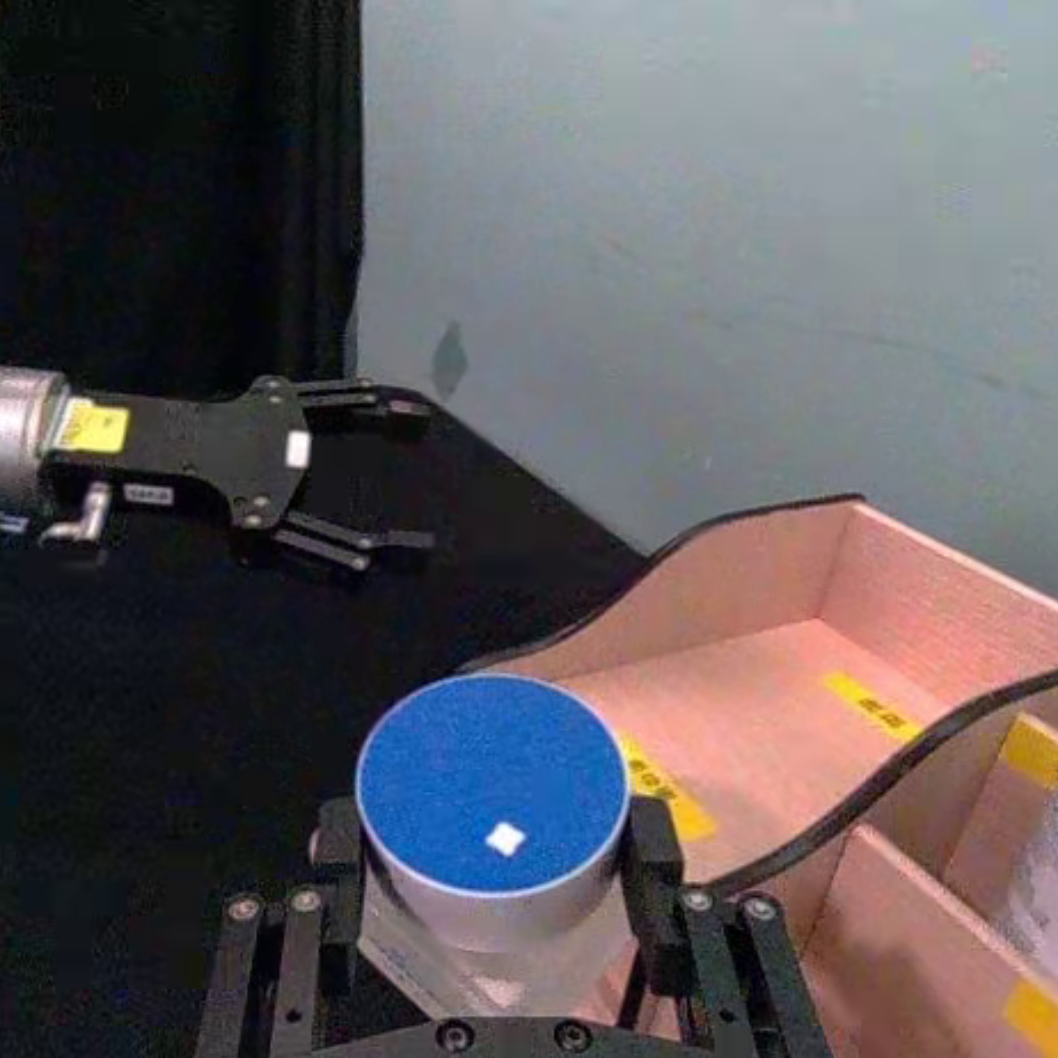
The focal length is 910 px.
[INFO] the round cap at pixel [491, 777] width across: 45 millimetres
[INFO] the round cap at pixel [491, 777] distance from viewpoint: 153 millimetres
